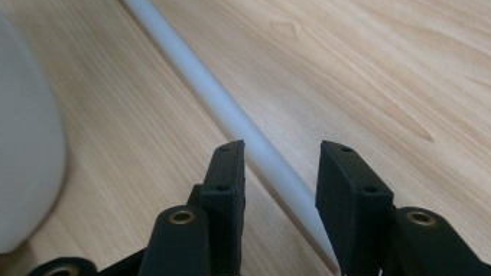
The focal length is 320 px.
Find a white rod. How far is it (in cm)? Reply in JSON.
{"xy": [279, 174], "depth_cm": 14.9}
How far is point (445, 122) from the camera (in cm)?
15.8
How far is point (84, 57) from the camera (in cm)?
18.6
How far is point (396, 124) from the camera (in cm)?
15.9
